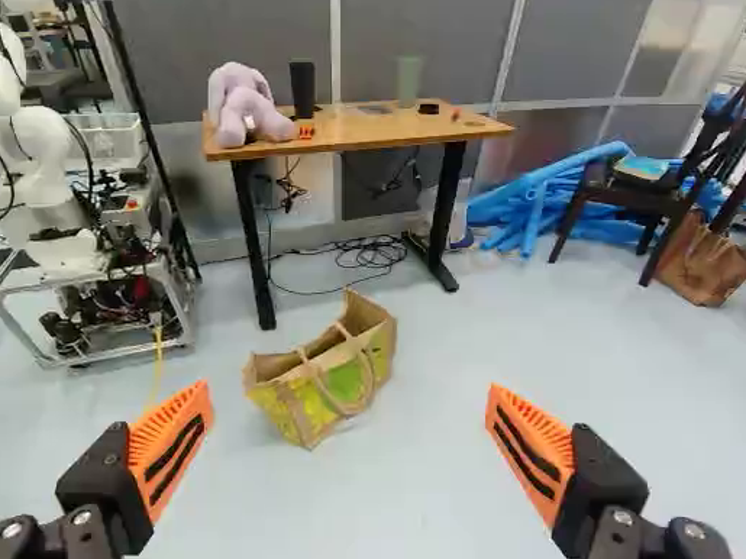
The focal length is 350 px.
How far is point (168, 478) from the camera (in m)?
0.14
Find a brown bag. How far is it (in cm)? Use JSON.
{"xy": [704, 264], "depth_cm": 153.2}
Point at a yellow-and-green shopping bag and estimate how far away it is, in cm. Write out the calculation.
Location: (307, 401)
Endpoints: (266, 413), (394, 319)
Apparent size = √((394 − 266)² + (413 − 319)²) = 159 px
Physical size ≈ 46.6 cm
Distance = focal length × physical size / apparent size = 350 × 46.6 / 159 = 102.6 cm
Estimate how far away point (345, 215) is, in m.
1.91
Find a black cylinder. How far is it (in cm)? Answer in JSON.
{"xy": [303, 89], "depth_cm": 120.9}
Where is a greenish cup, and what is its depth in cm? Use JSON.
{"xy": [407, 78], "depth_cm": 142.2}
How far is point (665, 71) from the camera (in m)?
2.00
